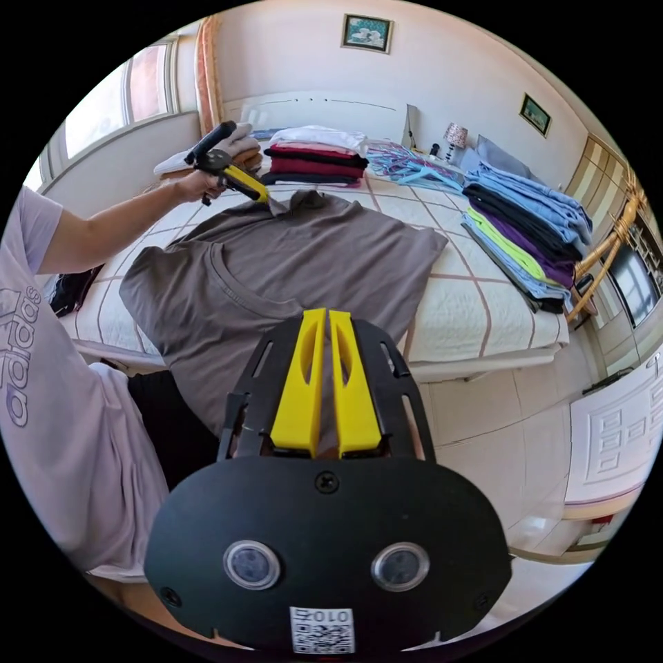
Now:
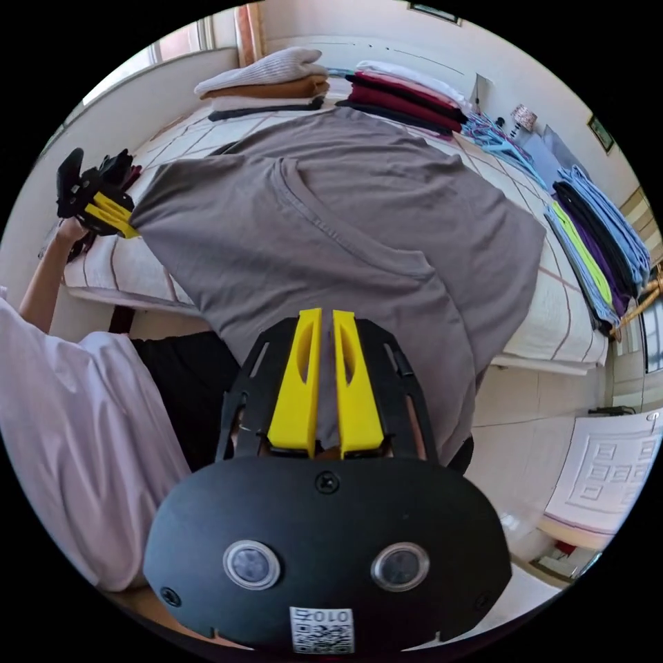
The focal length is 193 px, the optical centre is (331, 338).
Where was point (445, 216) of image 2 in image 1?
[322, 262]
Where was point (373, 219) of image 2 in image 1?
[260, 281]
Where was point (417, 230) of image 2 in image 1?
[293, 280]
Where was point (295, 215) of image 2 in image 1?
[215, 287]
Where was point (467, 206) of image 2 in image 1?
[349, 247]
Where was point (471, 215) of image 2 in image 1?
[352, 253]
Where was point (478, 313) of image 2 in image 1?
hidden
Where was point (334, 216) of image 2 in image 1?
[234, 284]
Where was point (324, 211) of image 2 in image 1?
[229, 282]
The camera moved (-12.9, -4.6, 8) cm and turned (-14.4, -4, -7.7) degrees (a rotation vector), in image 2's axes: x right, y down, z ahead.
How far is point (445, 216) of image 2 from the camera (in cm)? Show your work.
Same point in image 1: (322, 262)
Lens distortion: too large to triangulate
Depth by eye ≈ 21.1 cm
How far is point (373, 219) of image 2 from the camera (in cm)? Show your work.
Same point in image 1: (260, 281)
Lens distortion: too large to triangulate
Depth by eye ≈ 19.5 cm
